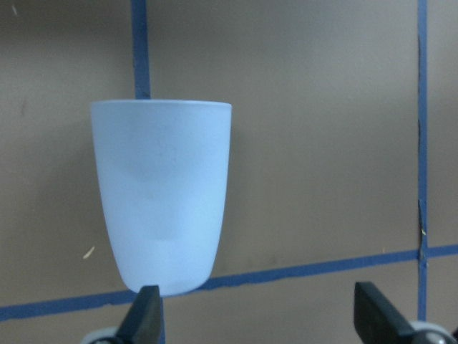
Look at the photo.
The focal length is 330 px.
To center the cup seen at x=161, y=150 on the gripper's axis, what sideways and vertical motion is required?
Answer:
4.6 centimetres left, 6.8 centimetres up.
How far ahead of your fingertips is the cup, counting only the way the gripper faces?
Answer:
0.9 centimetres.
